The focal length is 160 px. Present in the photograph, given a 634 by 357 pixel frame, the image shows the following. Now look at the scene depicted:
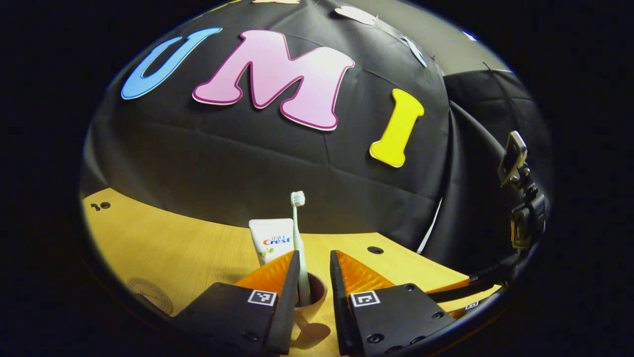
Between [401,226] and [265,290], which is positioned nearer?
[265,290]

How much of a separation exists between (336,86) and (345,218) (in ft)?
1.48

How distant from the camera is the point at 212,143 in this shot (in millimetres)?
291

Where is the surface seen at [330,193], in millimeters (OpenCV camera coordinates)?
(39, 35, 448)

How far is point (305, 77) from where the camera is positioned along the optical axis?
1.058 ft

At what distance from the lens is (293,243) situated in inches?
5.65

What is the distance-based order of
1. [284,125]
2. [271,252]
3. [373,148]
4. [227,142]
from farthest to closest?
[373,148], [284,125], [227,142], [271,252]

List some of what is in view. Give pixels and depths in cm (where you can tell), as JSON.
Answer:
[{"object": "round coaster", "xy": [151, 295]}, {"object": "white toothpaste tube", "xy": [271, 240], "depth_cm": 13.6}, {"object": "white toothbrush", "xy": [302, 269]}, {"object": "beige cup", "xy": [313, 296]}]

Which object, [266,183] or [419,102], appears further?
[419,102]

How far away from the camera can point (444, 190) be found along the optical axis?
59.8cm

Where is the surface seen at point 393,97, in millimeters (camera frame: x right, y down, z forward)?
(272, -338, 436)

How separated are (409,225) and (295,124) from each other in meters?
0.66

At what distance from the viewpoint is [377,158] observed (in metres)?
0.47

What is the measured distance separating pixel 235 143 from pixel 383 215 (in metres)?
0.53

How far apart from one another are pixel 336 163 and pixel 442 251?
0.71m

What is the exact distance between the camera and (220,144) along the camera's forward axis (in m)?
0.30

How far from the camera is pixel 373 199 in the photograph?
0.50 metres

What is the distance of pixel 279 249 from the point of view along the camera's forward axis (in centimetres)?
13.6
